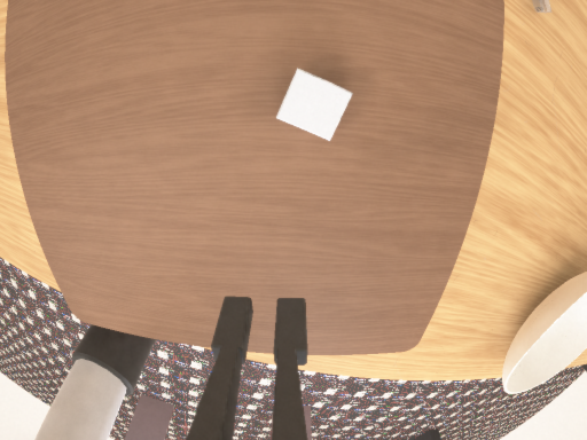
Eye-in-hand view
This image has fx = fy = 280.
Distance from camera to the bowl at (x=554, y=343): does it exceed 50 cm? No
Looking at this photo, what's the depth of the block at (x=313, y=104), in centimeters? Approximately 11.9 cm
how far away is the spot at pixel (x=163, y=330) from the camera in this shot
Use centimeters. Approximately 22.0 cm
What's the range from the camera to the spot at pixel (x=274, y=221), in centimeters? Approximately 16.8 cm
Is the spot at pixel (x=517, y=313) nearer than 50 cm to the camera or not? Yes
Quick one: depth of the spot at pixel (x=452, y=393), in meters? Approximately 1.493 m
